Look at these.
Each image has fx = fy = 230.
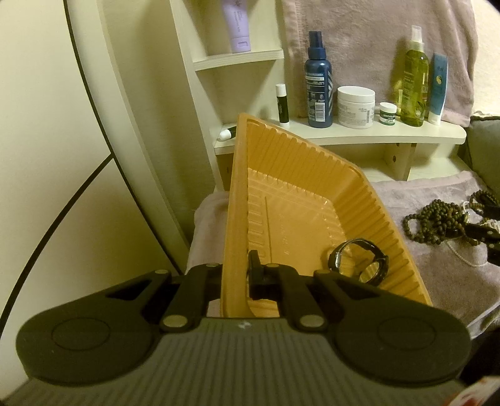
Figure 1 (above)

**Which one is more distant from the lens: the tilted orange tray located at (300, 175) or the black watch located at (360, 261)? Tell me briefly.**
The tilted orange tray sits farther back.

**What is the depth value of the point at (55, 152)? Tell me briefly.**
The point at (55, 152) sits about 252 millimetres away.

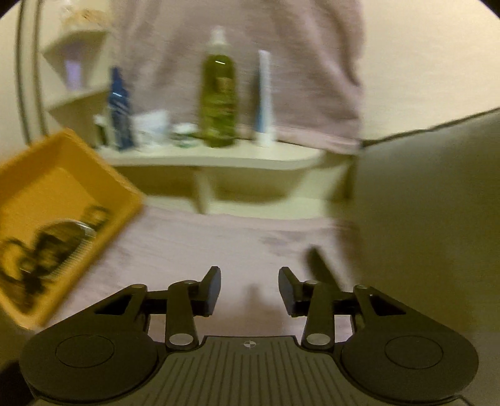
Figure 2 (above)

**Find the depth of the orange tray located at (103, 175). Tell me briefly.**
I'd say 327 millimetres.

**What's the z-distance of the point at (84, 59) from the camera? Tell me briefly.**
287 millimetres, roughly.

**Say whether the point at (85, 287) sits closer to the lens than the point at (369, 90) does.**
Yes.

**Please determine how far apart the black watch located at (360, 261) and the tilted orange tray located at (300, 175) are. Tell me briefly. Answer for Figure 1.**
About 143 millimetres apart.

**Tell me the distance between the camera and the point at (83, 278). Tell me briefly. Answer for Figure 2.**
Estimated at 234 millimetres.

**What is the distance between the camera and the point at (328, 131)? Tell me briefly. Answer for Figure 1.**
The camera is 326 millimetres from the point at (328, 131).

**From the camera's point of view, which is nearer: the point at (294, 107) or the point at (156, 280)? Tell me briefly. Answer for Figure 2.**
The point at (156, 280) is nearer the lens.

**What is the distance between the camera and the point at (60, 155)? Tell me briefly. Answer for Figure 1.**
About 262 millimetres from the camera.

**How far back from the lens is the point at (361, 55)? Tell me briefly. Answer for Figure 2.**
That's 243 millimetres.

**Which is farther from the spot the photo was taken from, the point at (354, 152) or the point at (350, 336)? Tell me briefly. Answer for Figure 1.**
The point at (354, 152) sits farther back.

